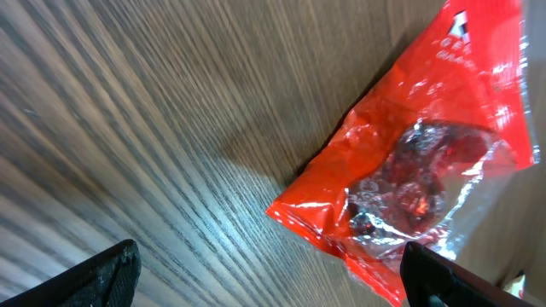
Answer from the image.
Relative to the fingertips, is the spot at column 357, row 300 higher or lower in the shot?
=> Lower
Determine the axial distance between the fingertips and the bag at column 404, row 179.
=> 0.041 m
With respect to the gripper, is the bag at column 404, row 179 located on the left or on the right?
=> Right
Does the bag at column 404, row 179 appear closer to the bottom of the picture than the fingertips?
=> No
